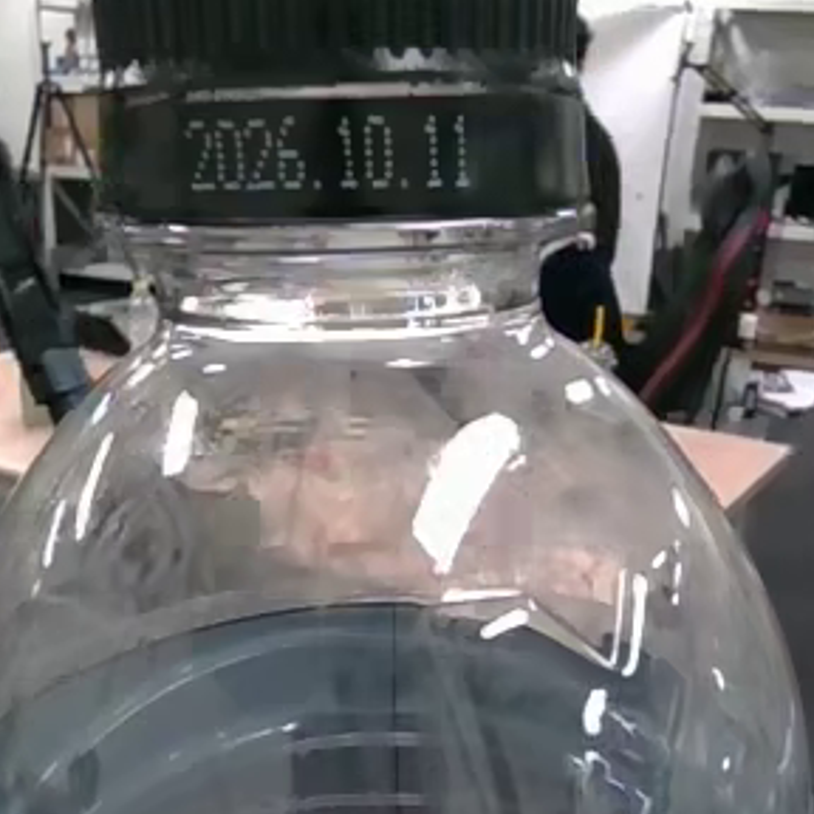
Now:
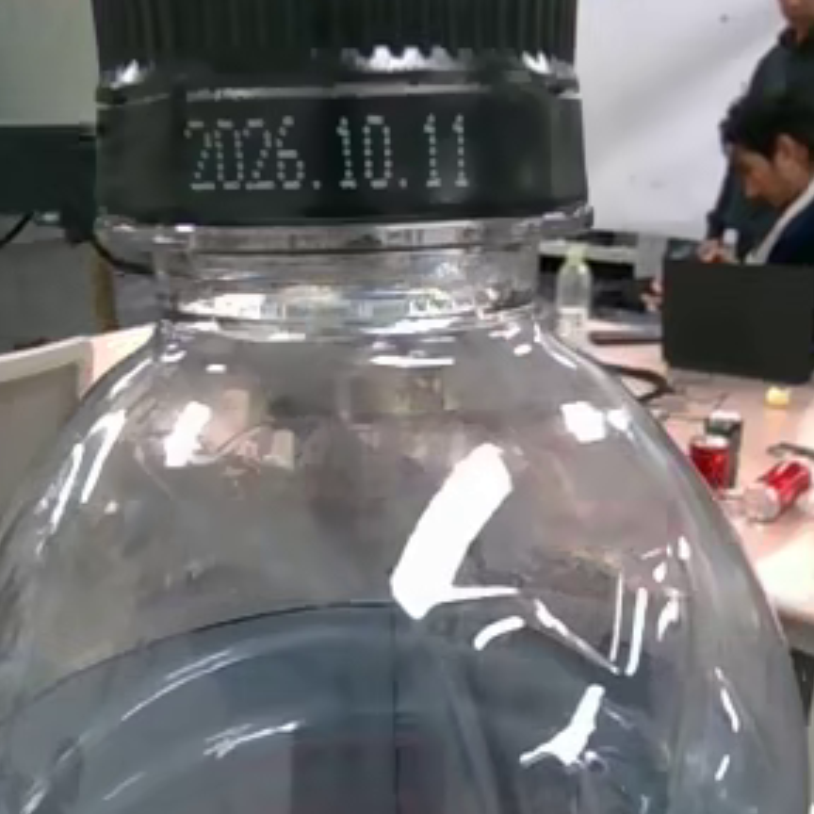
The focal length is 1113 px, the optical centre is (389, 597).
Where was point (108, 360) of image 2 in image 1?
out of view
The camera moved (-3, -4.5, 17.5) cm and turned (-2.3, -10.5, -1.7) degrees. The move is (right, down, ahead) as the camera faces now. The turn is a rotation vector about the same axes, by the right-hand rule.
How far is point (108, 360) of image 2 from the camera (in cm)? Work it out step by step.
In image 1: out of view, so can't triangulate
Depth by eye: about 223.9 cm
